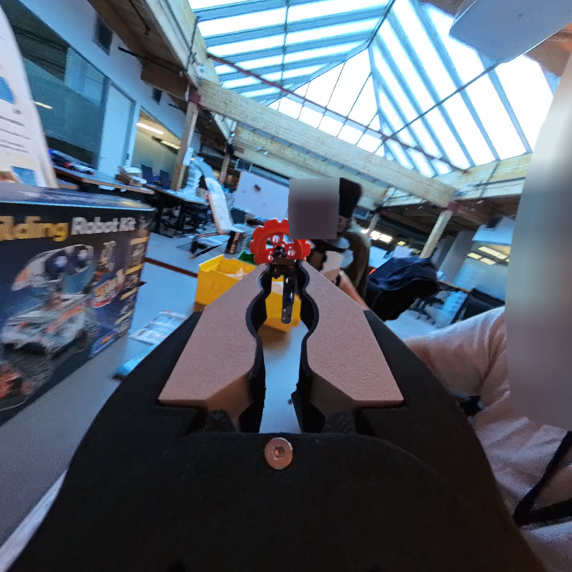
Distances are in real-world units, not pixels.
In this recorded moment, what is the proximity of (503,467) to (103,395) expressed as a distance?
555 millimetres

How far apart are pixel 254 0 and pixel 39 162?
693.2 cm

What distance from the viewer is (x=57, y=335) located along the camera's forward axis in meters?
0.260

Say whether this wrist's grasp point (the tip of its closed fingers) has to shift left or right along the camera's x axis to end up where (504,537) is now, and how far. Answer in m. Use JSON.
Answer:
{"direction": "right", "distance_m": 0.039}

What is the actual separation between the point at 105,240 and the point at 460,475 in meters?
0.356

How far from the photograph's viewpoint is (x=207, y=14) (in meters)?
4.742

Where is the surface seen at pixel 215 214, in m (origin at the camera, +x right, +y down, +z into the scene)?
(-0.387, -0.392, 1.317)

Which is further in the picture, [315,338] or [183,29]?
[183,29]

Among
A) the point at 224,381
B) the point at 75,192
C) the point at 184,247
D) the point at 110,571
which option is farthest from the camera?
the point at 184,247

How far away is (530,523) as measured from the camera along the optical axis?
0.958ft

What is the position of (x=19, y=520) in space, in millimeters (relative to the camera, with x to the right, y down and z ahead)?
(-204, 179, 184)

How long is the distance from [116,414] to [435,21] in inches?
292.47

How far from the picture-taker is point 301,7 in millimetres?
4934

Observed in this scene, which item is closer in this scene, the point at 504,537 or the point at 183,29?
the point at 504,537

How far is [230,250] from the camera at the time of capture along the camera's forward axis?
4.605 ft

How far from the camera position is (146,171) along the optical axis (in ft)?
14.578

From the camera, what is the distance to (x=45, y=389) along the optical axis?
27.5 centimetres

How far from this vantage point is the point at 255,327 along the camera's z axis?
0.341ft

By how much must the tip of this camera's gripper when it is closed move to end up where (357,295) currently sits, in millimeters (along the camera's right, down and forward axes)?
(135, 33, 299)

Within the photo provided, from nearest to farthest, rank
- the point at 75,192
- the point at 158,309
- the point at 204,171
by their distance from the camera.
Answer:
the point at 75,192 < the point at 158,309 < the point at 204,171

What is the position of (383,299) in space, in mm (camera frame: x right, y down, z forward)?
(561, 78, 1379)

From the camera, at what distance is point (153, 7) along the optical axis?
140.19 inches

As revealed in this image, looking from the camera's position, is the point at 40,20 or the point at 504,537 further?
the point at 40,20

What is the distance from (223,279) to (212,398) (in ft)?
1.851

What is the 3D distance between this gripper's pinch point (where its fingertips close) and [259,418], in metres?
0.286

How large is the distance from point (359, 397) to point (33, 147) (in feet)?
1.580

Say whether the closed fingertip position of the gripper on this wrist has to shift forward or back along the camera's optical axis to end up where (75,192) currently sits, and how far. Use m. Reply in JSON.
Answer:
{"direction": "forward", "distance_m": 0.126}
